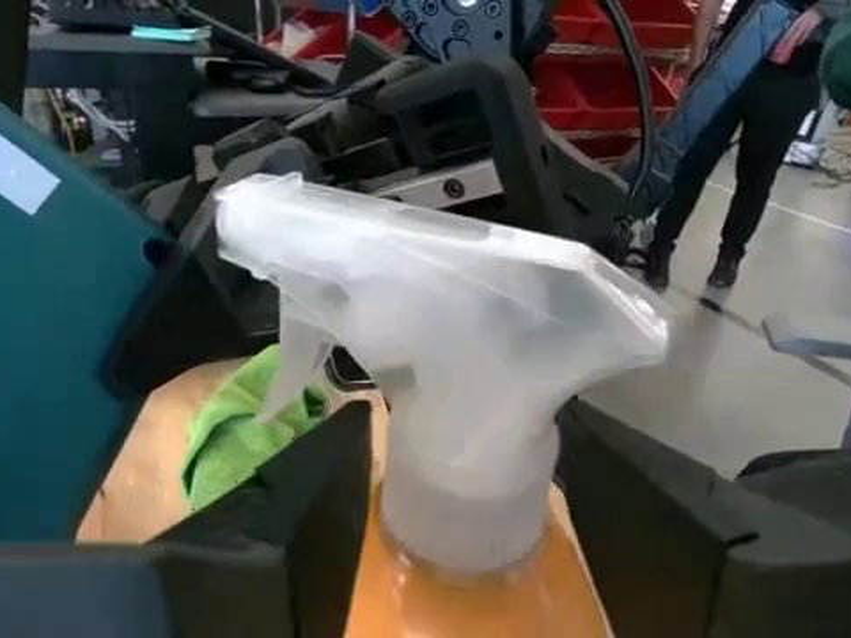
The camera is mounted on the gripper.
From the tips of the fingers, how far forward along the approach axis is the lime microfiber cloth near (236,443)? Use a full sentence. The fingertips would come level with the lime microfiber cloth after a forward move of 20.5 centimetres.
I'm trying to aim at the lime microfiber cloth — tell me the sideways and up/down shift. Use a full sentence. Getting the TCP in line with the lime microfiber cloth takes 11.7 centimetres to the left and 13.0 centimetres down.
